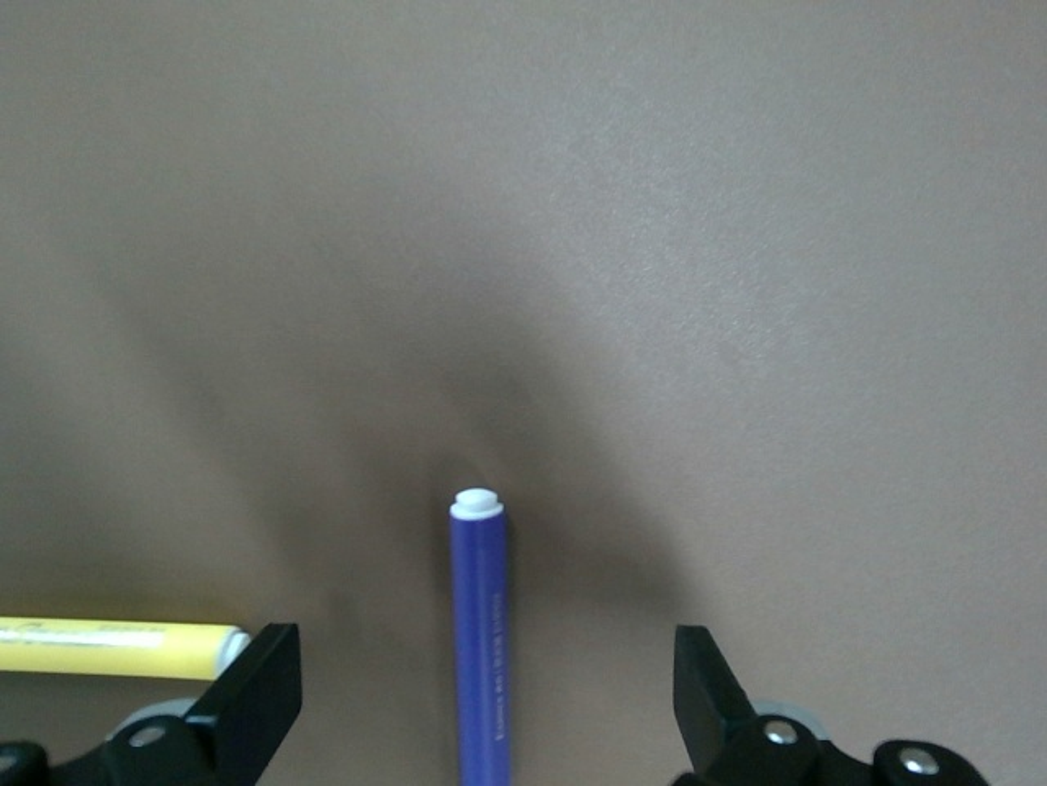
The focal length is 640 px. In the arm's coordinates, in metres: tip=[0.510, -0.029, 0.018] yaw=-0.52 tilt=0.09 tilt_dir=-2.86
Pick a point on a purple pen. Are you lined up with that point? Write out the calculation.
Purple pen: at (483, 641)
Going straight down, the gripper lands at: (496, 606)
Gap right in the picture ≈ -0.005 m
Gap up in the picture ≈ -0.010 m
Picture right, in the arm's axes = (cos(yaw), sin(yaw)) = (cos(-0.52), sin(-0.52)) = (0.868, -0.497)
Picture up, in the arm's axes = (-sin(yaw), cos(yaw)) = (0.497, 0.868)
Move = gap right × picture right + gap up × picture up = -0.005 × (0.868, -0.497) + (-0.010) × (0.497, 0.868) = (-0.009, -0.006) m
Goal = tip + move = (0.510, -0.029) + (-0.009, -0.006) = (0.501, -0.035) m
Distance to move = √((-0.009)² + (-0.006)²) = 0.011 m
Lined up (within 0.02 m)? 0.011 < 0.02, so yes
